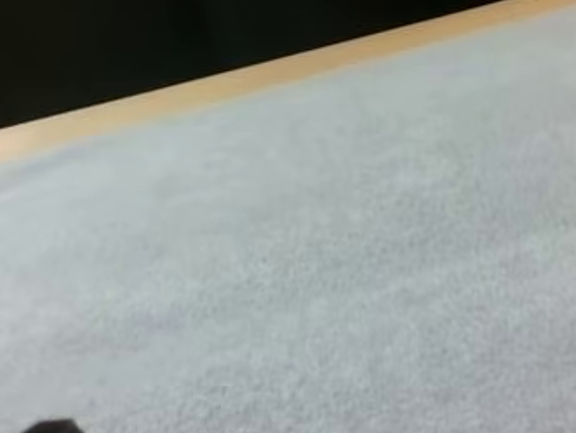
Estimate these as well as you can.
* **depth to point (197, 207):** 54.8 centimeters
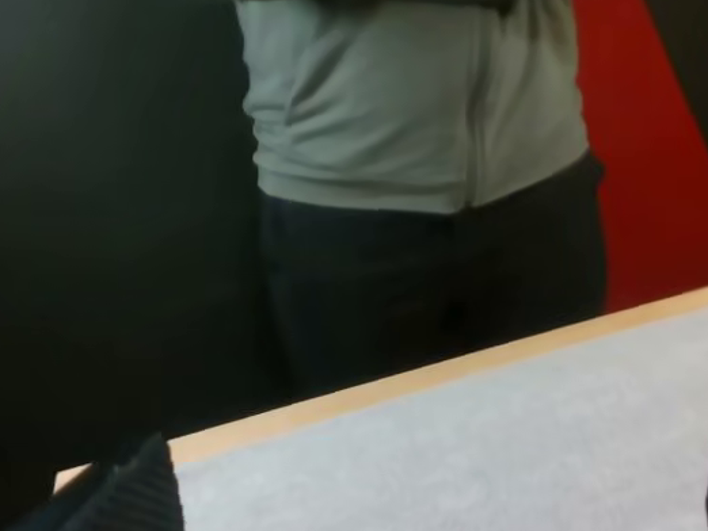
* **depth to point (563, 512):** 51.2 centimeters
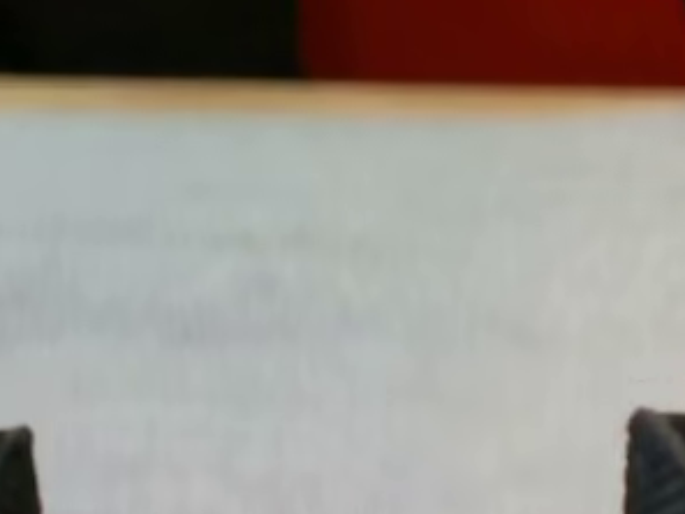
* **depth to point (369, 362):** 57.1 centimeters
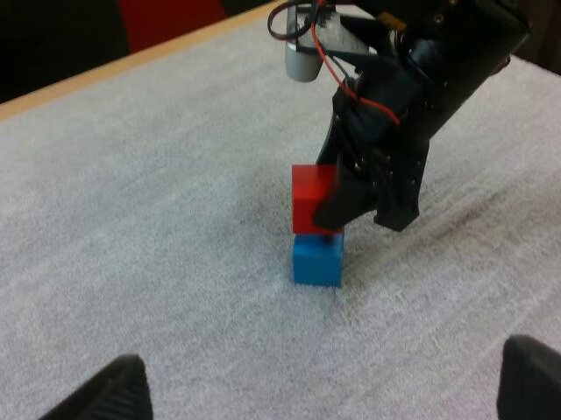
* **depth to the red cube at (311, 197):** 35.4 centimeters
